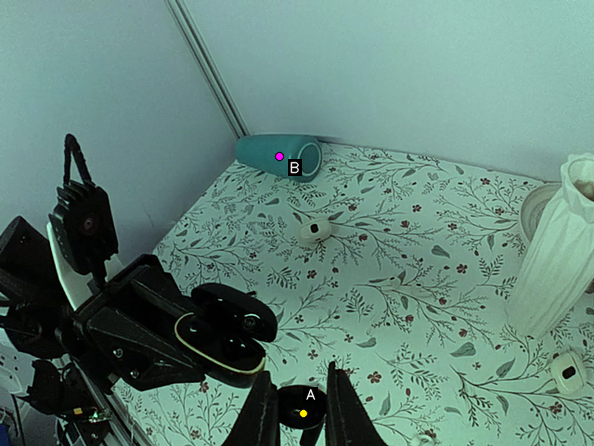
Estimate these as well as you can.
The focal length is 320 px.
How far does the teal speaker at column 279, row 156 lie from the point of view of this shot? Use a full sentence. The estimated depth of the teal speaker at column 279, row 156 from the camera is 24.5 inches.
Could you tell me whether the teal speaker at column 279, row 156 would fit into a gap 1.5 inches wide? No.
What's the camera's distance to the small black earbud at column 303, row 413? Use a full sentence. In camera coordinates, the small black earbud at column 303, row 413 has a depth of 2.7 inches.
